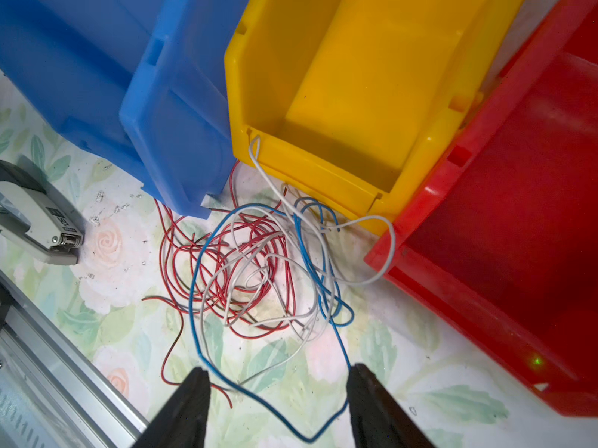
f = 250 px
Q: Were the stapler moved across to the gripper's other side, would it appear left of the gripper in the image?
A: no
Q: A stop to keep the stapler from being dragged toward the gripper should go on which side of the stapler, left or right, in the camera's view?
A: right
